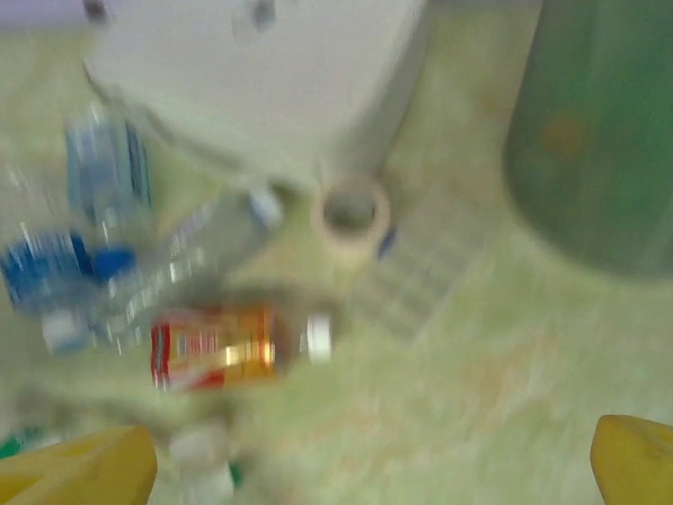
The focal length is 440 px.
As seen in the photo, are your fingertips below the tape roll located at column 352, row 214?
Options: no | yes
yes
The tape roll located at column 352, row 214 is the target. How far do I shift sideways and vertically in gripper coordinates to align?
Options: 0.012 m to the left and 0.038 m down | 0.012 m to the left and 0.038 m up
0.012 m to the left and 0.038 m down
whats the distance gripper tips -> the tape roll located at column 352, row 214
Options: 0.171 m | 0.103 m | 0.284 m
0.284 m
